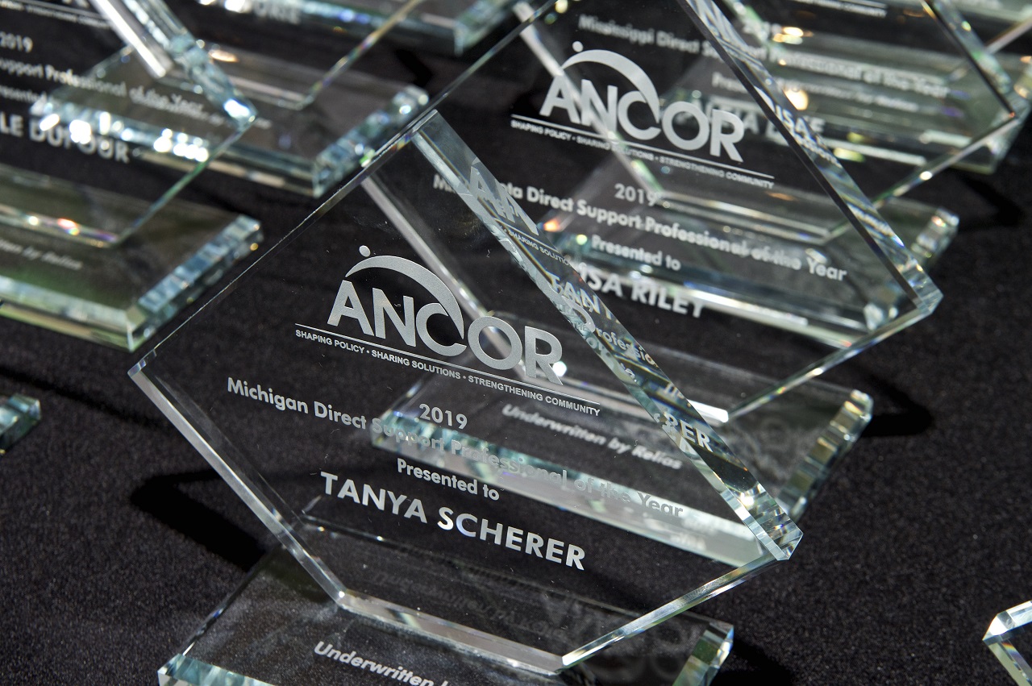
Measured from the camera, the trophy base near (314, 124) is 56.3 cm away.
